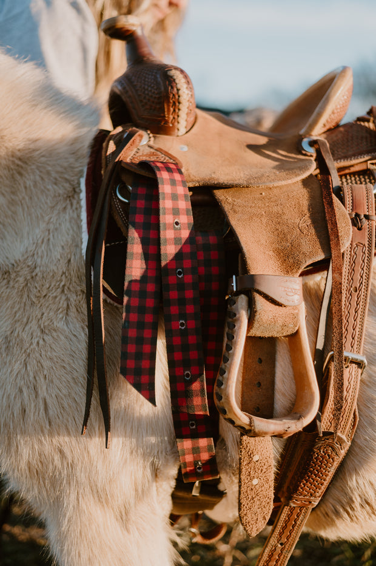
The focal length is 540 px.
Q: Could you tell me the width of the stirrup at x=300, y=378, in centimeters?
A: Best guess: 11.2 cm.
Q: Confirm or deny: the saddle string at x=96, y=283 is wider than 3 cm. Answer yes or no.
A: No.
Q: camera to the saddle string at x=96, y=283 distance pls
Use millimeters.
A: The saddle string at x=96, y=283 sits about 607 mm away.
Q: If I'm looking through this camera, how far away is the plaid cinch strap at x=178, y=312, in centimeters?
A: Depth: 61.8 cm.
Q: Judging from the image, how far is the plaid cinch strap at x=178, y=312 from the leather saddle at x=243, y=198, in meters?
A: I'd say 0.158 m.
